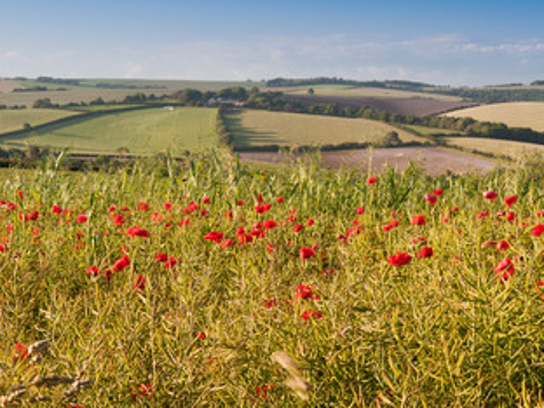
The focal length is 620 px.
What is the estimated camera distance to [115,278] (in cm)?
436

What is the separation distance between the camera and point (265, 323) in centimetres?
277

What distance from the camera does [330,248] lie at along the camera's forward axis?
5.41 m

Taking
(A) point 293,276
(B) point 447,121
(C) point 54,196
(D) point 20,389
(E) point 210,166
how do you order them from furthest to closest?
1. (B) point 447,121
2. (E) point 210,166
3. (C) point 54,196
4. (A) point 293,276
5. (D) point 20,389

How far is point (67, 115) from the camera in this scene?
224ft

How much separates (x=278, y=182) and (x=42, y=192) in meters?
3.14

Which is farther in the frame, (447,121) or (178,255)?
(447,121)

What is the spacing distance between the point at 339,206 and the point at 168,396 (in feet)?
18.9

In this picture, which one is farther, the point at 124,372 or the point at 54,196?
the point at 54,196

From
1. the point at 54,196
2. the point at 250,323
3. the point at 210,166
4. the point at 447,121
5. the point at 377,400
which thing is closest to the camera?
the point at 377,400

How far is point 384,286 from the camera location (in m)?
2.68

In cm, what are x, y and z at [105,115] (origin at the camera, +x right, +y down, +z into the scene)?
(-1861, -984, 6992)

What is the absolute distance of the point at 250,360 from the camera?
2.59 meters

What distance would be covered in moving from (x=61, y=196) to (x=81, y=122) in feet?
198

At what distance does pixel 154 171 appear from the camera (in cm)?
957

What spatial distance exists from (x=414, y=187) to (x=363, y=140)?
1.65 m

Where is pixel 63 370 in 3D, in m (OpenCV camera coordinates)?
(-0.91, 0.72, 2.72)

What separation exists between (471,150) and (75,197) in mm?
30031

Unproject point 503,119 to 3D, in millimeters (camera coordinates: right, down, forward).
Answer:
(24355, -8907, 65793)

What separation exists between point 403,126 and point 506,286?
55.8m

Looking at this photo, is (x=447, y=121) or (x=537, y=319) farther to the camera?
(x=447, y=121)

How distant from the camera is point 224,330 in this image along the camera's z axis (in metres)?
2.80

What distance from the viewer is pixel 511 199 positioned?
3444mm
